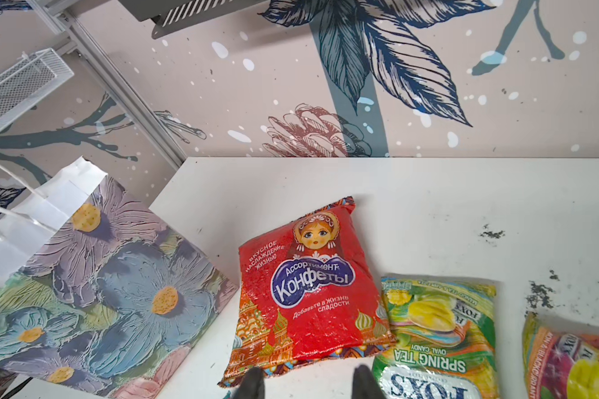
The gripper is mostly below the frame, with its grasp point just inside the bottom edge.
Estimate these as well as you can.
[INFO] the green packet at (436, 374) L-R distance from jaws: 133 mm right
[INFO] approach-axis distance from the gripper tips to the green packet at (436, 374): 148 mm
[INFO] tool tip to the large red packet at (313, 315) along axis: 218 mm
[INFO] the large red packet at (313, 315) horizontal offset from tool tip: 7 mm right
